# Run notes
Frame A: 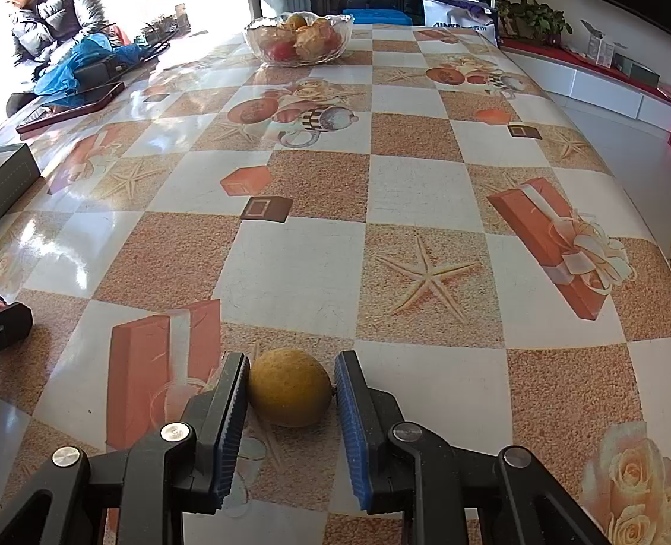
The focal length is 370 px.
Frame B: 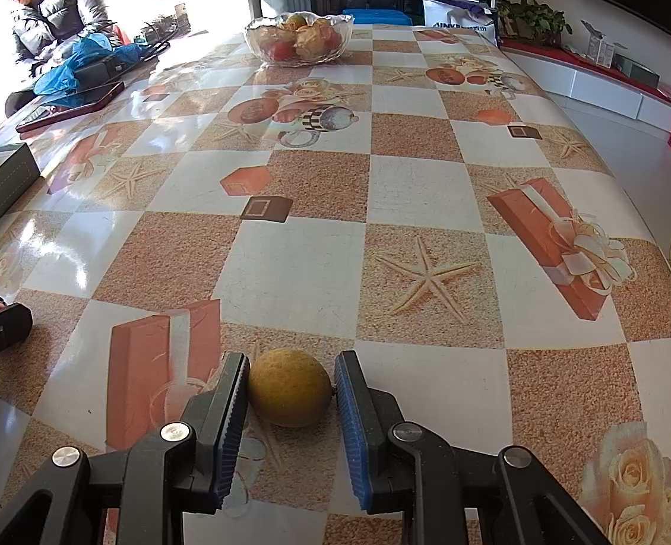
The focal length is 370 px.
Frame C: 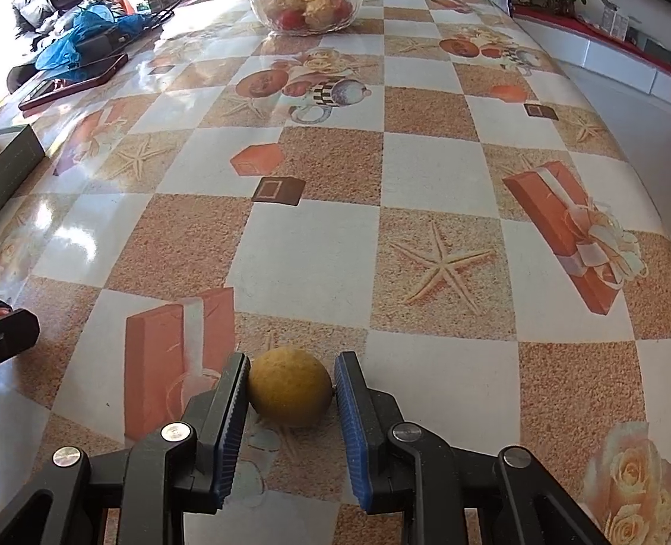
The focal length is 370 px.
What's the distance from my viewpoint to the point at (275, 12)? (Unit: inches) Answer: About 11.9 inches
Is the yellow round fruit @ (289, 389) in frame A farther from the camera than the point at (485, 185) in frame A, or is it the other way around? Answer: The point at (485, 185) in frame A
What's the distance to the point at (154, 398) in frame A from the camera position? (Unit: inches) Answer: About 4.8 inches
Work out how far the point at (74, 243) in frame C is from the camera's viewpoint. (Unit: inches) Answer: About 6.7 inches
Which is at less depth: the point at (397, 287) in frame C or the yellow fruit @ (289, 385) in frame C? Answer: The yellow fruit @ (289, 385) in frame C
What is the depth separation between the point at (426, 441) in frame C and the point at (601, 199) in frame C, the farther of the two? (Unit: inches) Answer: About 4.0 inches
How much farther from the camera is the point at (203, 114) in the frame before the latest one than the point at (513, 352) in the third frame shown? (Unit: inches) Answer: 5.8 inches
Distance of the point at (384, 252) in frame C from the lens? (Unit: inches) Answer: About 6.4 inches
